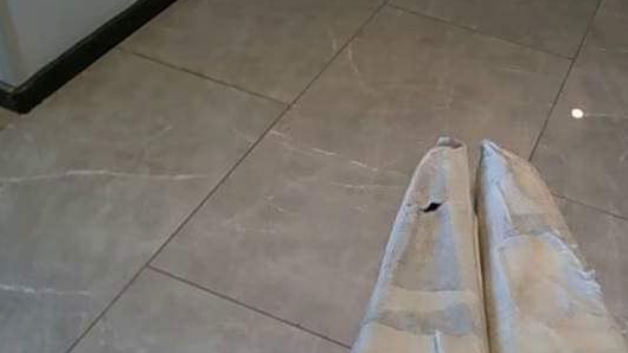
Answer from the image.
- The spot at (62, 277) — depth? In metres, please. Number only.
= 1.08
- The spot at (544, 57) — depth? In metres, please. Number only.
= 1.55
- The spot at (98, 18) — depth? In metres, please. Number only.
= 1.47
